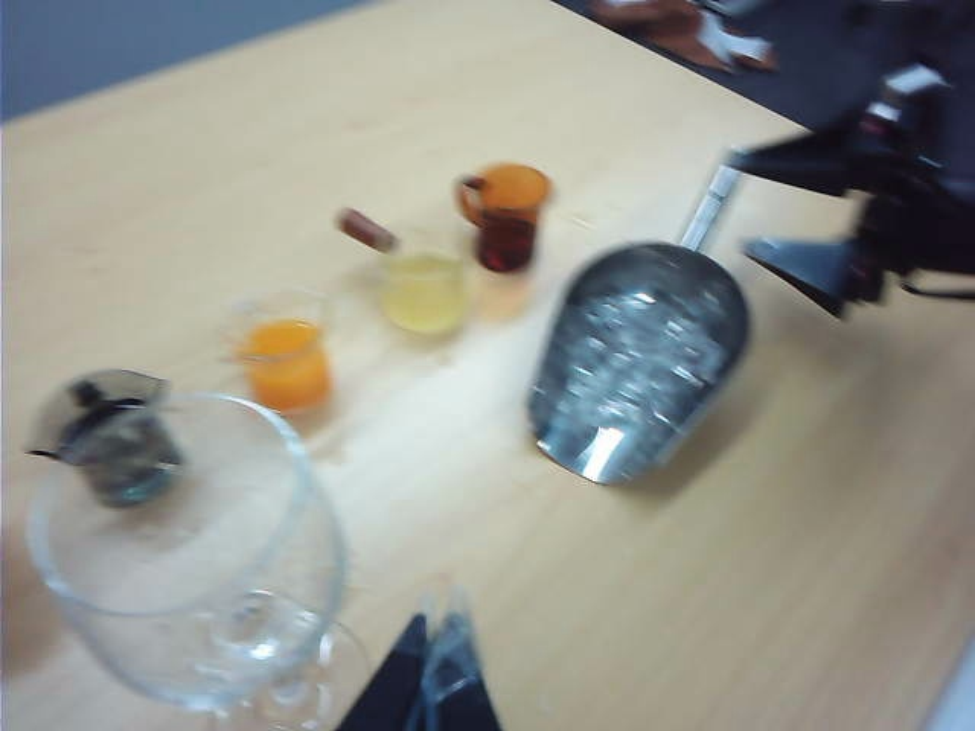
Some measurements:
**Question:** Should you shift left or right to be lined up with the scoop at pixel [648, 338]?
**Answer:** Right

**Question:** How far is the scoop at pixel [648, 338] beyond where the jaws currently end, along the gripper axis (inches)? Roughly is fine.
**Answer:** 13 inches

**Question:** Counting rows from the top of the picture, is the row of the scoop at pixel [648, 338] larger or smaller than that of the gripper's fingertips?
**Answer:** Smaller

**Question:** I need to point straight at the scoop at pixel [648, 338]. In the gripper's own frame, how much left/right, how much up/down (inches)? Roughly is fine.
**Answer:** 4 inches to the right, 5 inches down

